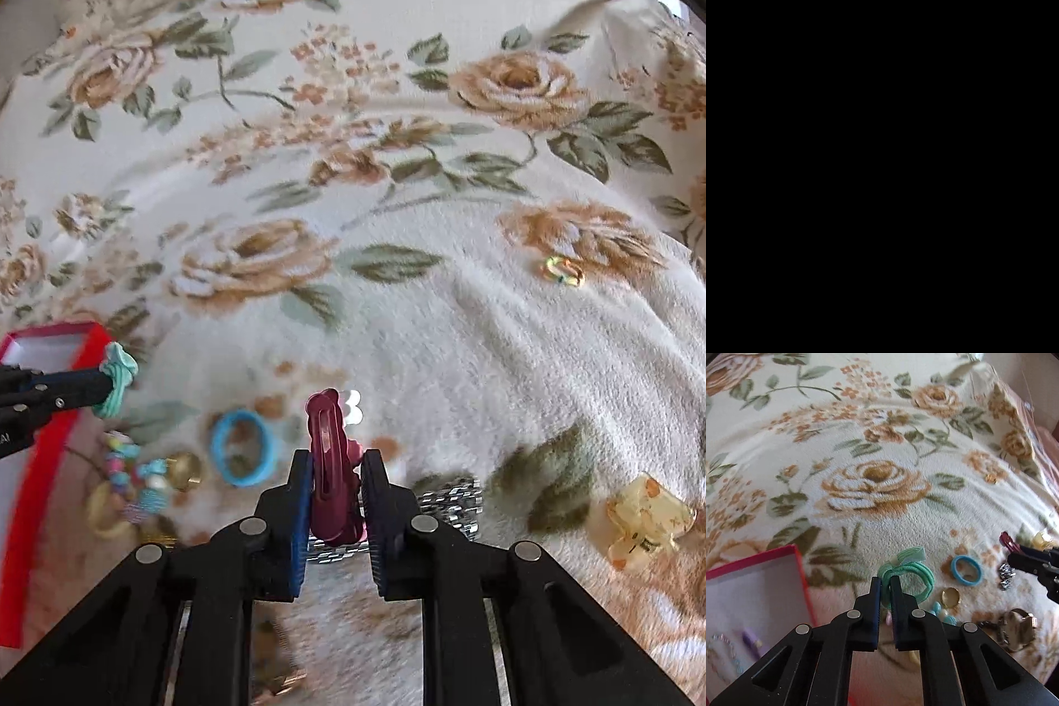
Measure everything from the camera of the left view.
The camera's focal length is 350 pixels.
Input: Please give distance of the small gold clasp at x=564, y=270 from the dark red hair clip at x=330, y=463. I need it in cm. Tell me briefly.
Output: That's roughly 19.7 cm.
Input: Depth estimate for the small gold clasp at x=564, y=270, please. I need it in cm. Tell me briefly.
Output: About 19.6 cm.
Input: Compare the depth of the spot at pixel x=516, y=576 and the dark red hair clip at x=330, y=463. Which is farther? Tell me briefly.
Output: Probably the dark red hair clip at x=330, y=463.
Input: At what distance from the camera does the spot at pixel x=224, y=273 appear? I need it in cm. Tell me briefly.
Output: About 25.6 cm.
